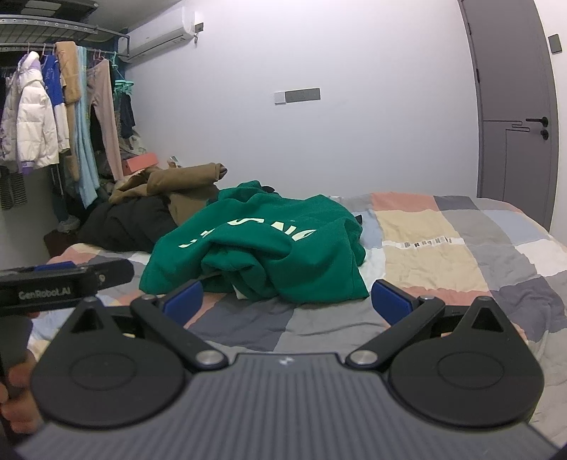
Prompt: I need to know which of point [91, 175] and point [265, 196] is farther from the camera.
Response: point [91, 175]

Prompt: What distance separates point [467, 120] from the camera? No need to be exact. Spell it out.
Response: one hundred fifty-eight centimetres

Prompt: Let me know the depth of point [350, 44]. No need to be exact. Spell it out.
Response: one hundred sixty centimetres

